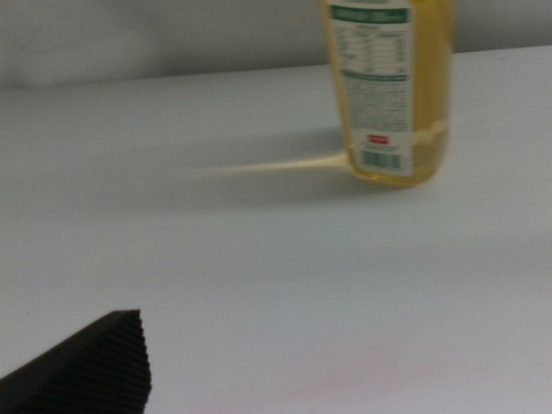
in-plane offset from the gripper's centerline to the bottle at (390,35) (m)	0.016 right / 0.064 up
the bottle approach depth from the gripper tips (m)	0.160
